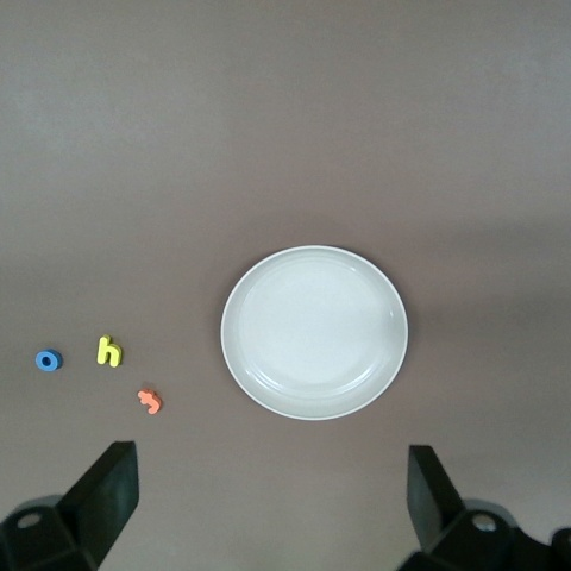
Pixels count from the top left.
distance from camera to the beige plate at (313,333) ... 50.9 cm.
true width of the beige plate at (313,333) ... 19.9 cm.
